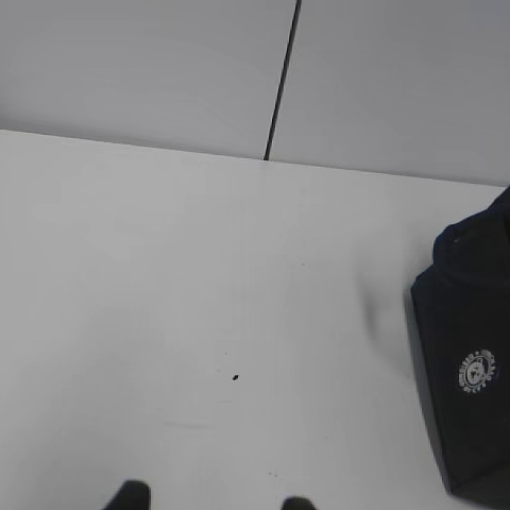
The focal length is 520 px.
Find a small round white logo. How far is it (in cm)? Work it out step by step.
Pixel: (474, 372)
Opposite edges: (460, 387), (492, 355)
Apparent size = √((492 - 460)² + (387 - 355)²) = 45 px
Actual size ≈ 3.0 cm
Depth = focal length × actual size / apparent size = 520 × 3.0 / 45 = 34.7 cm
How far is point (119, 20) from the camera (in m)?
0.502
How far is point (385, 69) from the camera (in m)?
0.522
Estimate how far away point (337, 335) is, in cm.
40.8
